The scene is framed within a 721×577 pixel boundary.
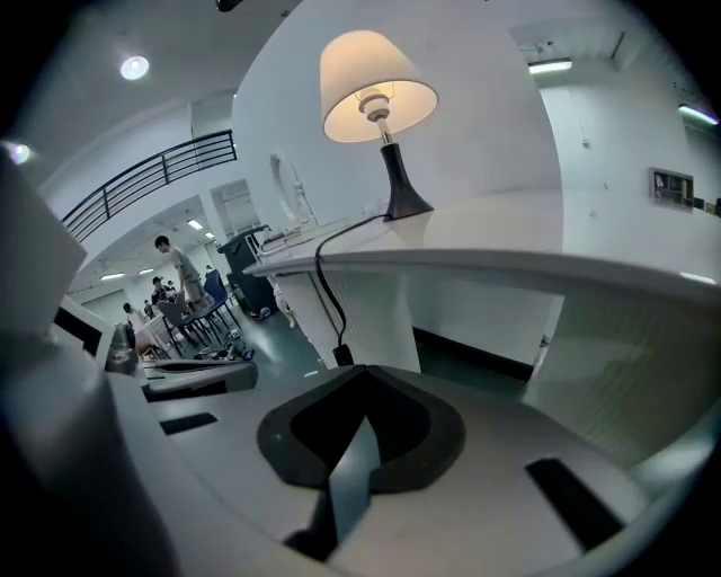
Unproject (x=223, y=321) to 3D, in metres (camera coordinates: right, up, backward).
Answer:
(-2.026, -0.542, -2.010)

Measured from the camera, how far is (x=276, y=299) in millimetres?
1467

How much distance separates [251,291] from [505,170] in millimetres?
2412

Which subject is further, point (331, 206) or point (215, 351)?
point (215, 351)

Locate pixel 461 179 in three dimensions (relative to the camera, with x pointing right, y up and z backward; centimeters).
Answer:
(31.0, 33.6, -45.6)

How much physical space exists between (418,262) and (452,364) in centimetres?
89.2

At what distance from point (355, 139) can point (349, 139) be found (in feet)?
0.04

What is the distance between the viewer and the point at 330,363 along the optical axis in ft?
1.88

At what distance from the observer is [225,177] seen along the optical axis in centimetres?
254.1

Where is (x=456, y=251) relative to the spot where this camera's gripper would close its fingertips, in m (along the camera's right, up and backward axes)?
(0.051, 0.068, 0.032)

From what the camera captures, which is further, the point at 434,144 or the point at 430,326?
the point at 430,326

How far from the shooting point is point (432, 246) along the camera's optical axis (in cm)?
8.6

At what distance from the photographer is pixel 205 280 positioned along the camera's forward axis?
6.011ft

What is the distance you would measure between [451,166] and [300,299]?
0.62 m

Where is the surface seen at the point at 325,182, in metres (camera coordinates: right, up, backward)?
(-0.248, 0.638, -0.959)

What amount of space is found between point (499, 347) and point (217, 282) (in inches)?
106.66

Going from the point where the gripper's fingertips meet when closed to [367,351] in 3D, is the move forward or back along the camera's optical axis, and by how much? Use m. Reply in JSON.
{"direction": "forward", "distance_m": 0.395}

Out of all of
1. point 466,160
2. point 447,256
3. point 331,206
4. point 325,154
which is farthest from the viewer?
point 331,206

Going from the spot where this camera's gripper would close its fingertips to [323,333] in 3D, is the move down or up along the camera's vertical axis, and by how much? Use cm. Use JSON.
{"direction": "down", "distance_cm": 9.0}

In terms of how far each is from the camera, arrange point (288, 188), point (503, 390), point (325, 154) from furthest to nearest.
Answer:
point (288, 188) > point (325, 154) > point (503, 390)

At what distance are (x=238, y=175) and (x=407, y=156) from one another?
3.92 metres

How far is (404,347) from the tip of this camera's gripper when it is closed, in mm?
536

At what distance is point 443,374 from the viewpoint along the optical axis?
73.3 cm

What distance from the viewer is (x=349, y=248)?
0.14 meters

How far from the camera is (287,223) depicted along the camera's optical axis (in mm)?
1679

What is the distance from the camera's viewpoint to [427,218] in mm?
201
